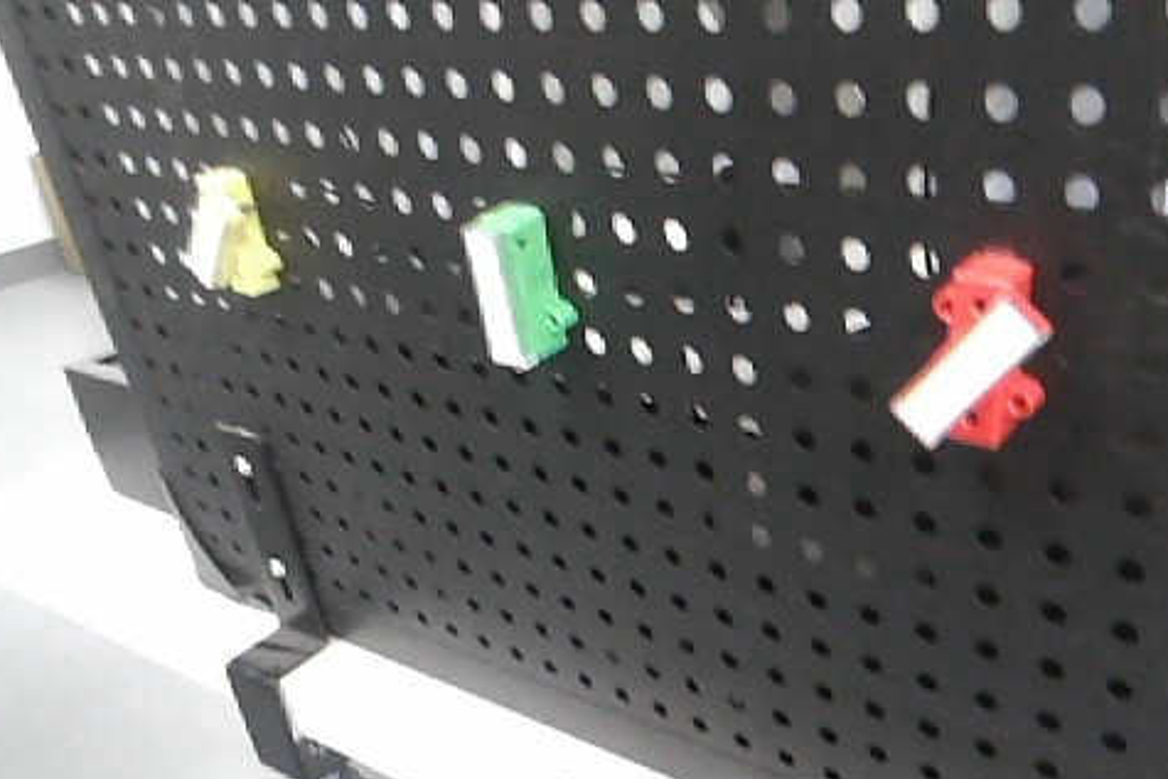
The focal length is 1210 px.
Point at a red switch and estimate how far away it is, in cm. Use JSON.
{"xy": [972, 394], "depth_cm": 24.4}
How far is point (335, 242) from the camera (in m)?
0.366
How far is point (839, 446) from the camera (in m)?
0.291
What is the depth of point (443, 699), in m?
0.460
